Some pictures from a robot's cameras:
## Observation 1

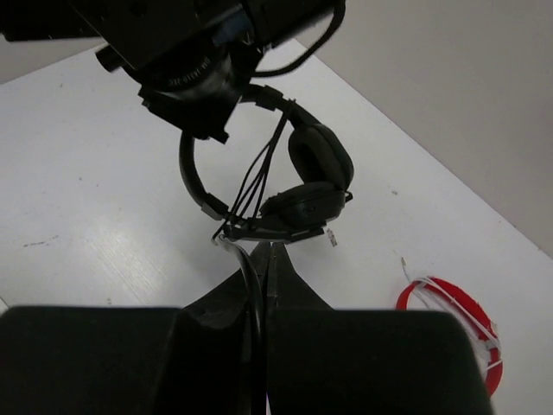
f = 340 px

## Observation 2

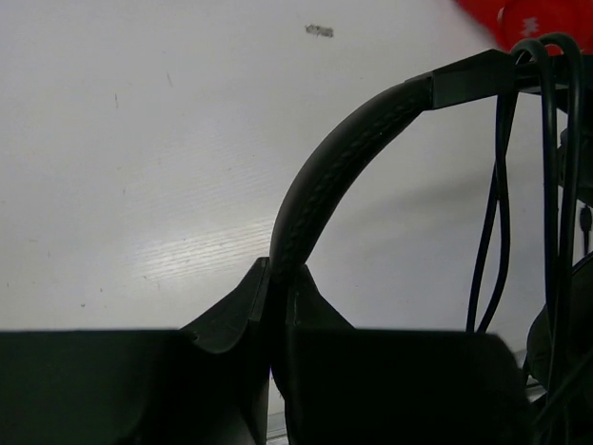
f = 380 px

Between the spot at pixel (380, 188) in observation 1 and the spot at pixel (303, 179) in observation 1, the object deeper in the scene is the spot at pixel (380, 188) in observation 1.
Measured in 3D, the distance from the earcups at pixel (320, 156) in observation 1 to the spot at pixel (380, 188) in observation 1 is 30.5 centimetres.
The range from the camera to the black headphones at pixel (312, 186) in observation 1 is 34.3 centimetres.
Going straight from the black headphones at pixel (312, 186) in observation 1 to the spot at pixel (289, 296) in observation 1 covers 26.3 centimetres.
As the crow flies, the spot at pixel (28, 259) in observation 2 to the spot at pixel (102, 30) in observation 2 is 27.0 centimetres.
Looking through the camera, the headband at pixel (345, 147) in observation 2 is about 10.7 centimetres away.
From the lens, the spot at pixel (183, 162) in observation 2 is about 40.8 centimetres away.
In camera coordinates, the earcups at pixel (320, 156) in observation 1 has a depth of 36.2 centimetres.
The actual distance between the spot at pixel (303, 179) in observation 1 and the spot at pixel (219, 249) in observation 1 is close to 18.4 centimetres.
